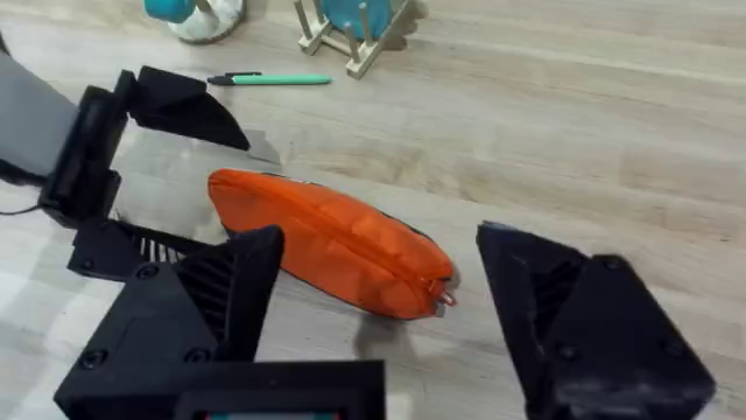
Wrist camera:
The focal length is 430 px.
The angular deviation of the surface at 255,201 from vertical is 32 deg.
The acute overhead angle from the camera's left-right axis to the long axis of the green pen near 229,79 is 4 deg.
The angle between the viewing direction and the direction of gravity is 19 deg.
